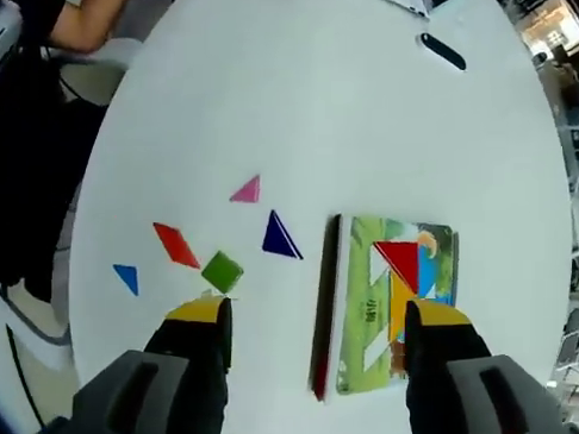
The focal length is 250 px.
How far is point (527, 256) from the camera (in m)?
0.378
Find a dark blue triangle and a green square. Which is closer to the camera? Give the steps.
Dark blue triangle: at (279, 243), depth ~ 24.4 cm
Green square: at (220, 272), depth ~ 22.0 cm
Comparison: 22.0 < 24.4
Closer: green square
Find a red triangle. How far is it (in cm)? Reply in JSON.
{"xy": [400, 255], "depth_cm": 25.9}
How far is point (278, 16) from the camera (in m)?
0.311
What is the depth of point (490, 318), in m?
0.312
